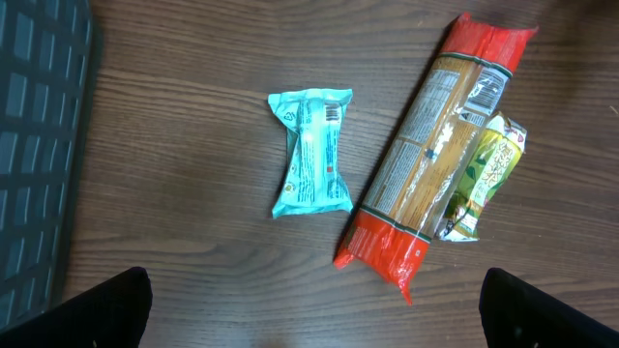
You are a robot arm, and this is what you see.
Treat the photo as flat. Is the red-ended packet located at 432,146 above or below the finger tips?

Above.

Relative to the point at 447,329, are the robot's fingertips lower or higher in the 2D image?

Higher.

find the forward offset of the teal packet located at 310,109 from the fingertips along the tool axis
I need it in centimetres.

Roughly 22.8 cm.

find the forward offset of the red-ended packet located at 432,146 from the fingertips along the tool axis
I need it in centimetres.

Roughly 21.5 cm.

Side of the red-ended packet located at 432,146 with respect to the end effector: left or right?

Right.

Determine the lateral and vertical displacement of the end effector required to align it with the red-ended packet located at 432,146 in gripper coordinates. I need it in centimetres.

Right: 11.9 cm; down: 3.7 cm.

